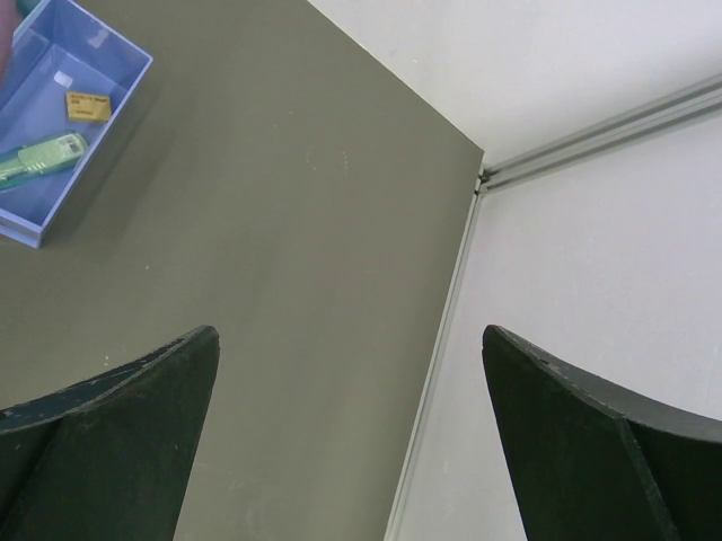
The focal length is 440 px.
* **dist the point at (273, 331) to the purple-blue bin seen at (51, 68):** 30 cm
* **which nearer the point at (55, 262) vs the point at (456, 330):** the point at (55, 262)
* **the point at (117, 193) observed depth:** 39 cm
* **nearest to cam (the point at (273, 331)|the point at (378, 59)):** the point at (273, 331)
